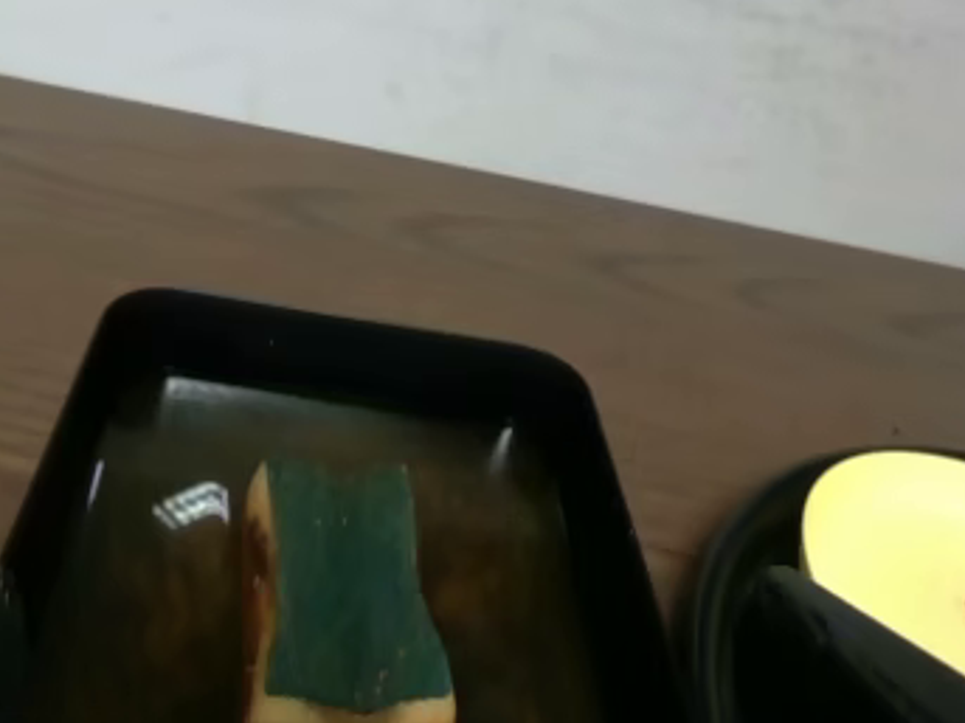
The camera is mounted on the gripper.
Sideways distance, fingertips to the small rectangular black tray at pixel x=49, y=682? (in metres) left: 0.091 m
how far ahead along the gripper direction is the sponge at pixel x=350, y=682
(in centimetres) 9.9 cm
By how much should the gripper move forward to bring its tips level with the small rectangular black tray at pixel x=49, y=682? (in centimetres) 10.5 cm
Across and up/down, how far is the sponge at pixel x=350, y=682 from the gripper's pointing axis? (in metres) left: 0.008 m, down: 0.126 m
